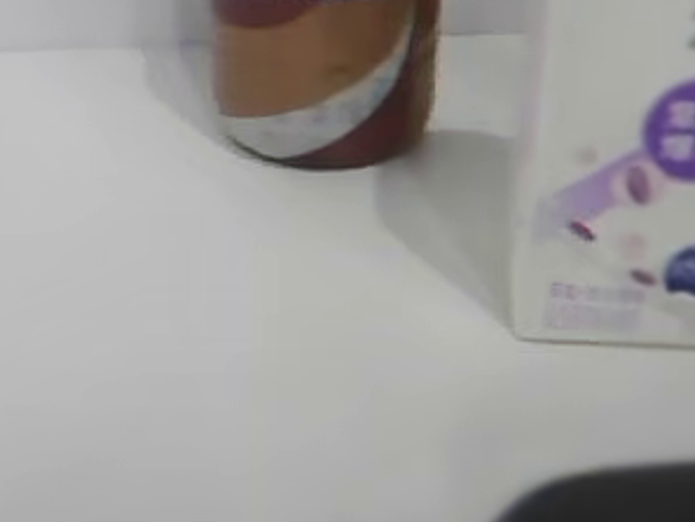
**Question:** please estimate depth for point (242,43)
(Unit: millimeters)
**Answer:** It's 274 millimeters away.

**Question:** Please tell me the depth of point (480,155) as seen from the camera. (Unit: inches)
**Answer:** Somewhere near 11.7 inches.

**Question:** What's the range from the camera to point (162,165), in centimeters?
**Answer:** 28.6 centimeters, roughly.

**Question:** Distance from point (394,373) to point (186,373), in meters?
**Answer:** My estimate is 0.038 meters.

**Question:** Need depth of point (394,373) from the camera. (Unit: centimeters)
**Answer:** Looks like 21.3 centimeters.

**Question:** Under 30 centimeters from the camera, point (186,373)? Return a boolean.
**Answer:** True

